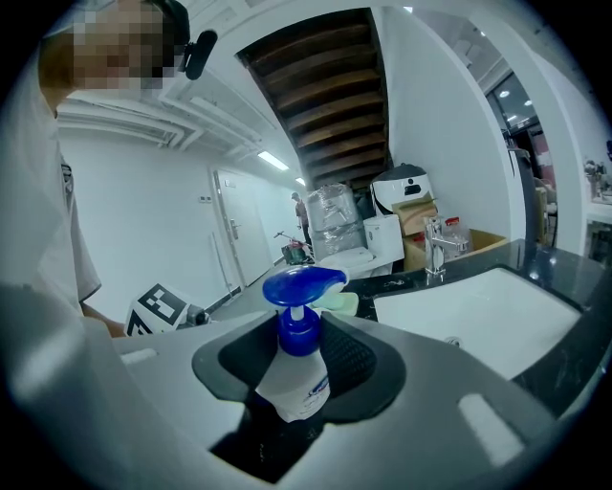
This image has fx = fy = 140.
Input: Now determine: the point at [247, 199] or the faucet near [435, 251], which is farther from the camera?
Output: the point at [247, 199]
Input: Depth-wise, which is further back, the point at [304, 173] or the point at [337, 212]?
Output: the point at [304, 173]
Input: How far is it from the faucet near [435, 251] over to the point at [244, 251] (m)?
Output: 2.42 meters
Input: Please report how much more distance separates the camera from the point at [244, 251] than from the point at [276, 111]. (Unit: m)
Output: 1.08 meters
Input: Is the point at [409, 290] out past 0.8 meters from the camera? Answer yes or no.
Output: no
Input: Where along the depth axis is the point at [275, 156], counting from the camera (m)?
Output: 2.60 meters
Input: Based on this photo, what's the distance between the point at [304, 173] and the point at [247, 199] (m)?
Output: 1.23 meters
